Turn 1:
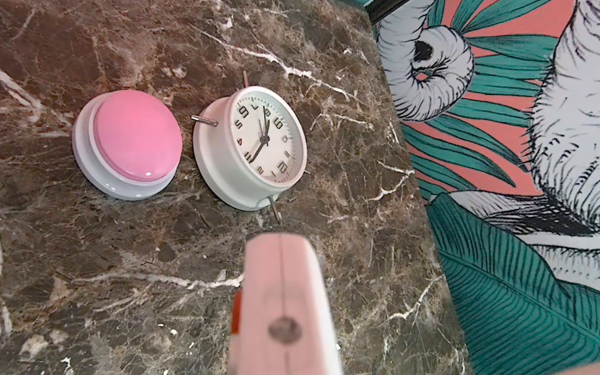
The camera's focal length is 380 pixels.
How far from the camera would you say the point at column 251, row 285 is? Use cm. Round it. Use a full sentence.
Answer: Measured from the camera, the point at column 251, row 285 is 7 centimetres away.
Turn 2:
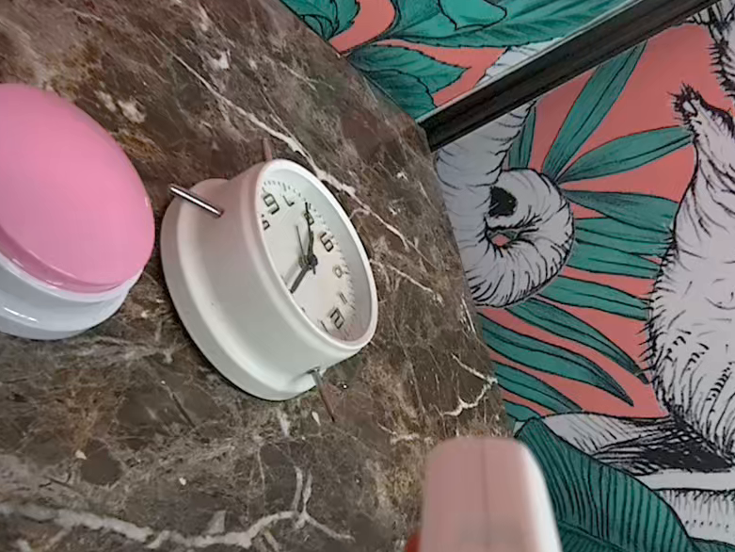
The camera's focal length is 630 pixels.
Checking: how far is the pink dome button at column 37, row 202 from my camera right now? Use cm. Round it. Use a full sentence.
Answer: The camera sees the pink dome button at column 37, row 202 at a depth of 24 centimetres.
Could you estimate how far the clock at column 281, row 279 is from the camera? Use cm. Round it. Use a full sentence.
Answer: The depth of the clock at column 281, row 279 is 30 centimetres.
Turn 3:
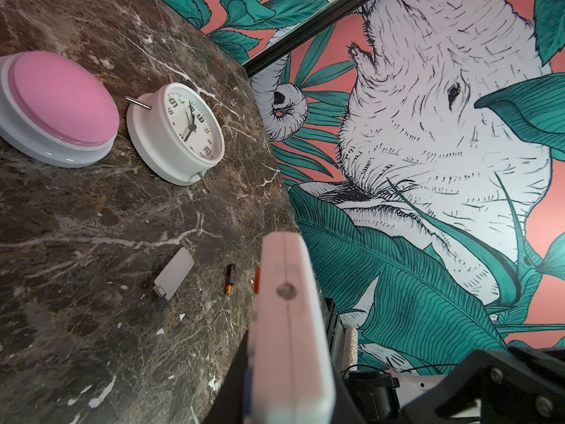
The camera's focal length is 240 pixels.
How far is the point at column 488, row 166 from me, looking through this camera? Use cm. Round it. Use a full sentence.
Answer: The point at column 488, row 166 is at a depth of 58 centimetres.
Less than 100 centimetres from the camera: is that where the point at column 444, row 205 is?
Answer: yes
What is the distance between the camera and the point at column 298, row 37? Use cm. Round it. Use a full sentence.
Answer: The distance from the camera to the point at column 298, row 37 comes out to 67 centimetres.
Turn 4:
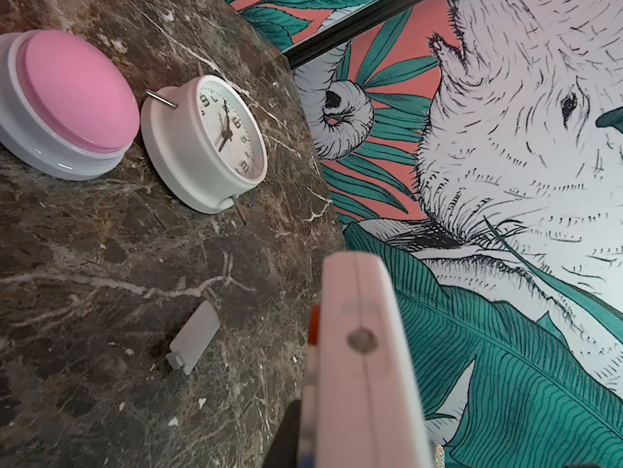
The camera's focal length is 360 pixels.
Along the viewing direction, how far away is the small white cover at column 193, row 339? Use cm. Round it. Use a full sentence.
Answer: The estimated depth of the small white cover at column 193, row 339 from the camera is 29 centimetres.
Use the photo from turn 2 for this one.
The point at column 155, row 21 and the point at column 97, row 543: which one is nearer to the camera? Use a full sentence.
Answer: Measured from the camera, the closer of the point at column 155, row 21 and the point at column 97, row 543 is the point at column 97, row 543.
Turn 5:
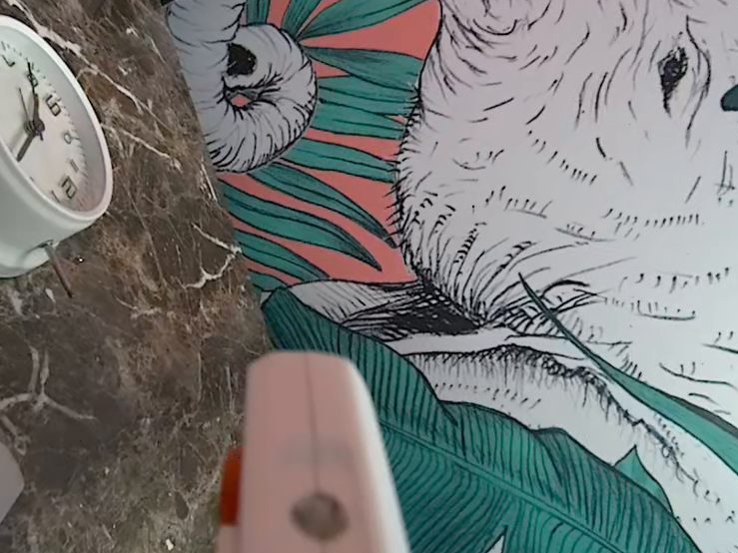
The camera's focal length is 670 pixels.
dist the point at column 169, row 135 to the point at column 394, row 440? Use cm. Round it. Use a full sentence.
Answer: The Euclidean distance from the point at column 169, row 135 to the point at column 394, row 440 measures 40 centimetres.
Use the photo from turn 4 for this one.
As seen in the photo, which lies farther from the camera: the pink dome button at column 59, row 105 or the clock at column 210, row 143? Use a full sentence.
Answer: In terms of distance to the camera, between the pink dome button at column 59, row 105 and the clock at column 210, row 143 the larger belongs to the clock.
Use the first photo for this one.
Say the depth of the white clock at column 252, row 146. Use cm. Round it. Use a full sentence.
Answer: The distance from the camera to the white clock at column 252, row 146 is 37 centimetres.
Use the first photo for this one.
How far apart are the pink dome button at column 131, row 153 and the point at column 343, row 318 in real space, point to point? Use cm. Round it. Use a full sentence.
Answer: The estimated distance from the point at column 343, row 318 to the pink dome button at column 131, row 153 is 31 centimetres.
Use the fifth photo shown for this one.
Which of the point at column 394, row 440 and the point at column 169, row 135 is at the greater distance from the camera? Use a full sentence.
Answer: Of the point at column 394, row 440 and the point at column 169, row 135, the one with the larger depth is the point at column 394, row 440.
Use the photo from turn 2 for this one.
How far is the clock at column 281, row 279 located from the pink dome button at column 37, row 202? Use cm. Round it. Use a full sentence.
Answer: The actual distance between the clock at column 281, row 279 and the pink dome button at column 37, row 202 is close to 10 centimetres.
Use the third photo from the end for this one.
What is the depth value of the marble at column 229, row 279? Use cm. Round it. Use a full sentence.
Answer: The range from the camera to the marble at column 229, row 279 is 34 centimetres.
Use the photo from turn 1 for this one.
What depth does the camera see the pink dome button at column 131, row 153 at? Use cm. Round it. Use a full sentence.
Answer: The z-distance from the camera to the pink dome button at column 131, row 153 is 29 centimetres.
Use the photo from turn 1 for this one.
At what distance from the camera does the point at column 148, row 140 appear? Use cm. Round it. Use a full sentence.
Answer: The image puts the point at column 148, row 140 at a depth of 30 centimetres.
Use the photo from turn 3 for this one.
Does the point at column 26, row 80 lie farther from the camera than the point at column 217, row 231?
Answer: no
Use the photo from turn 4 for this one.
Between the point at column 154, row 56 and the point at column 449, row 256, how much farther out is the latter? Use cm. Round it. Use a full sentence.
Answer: The camera's distance to the point at column 449, row 256 is greater than its distance to the point at column 154, row 56 by 36 centimetres.
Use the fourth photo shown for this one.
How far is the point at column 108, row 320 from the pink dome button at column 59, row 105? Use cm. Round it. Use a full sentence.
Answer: Measured point to point, the point at column 108, row 320 and the pink dome button at column 59, row 105 are 12 centimetres apart.
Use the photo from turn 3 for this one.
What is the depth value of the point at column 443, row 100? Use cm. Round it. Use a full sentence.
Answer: The point at column 443, row 100 sits 59 centimetres from the camera.
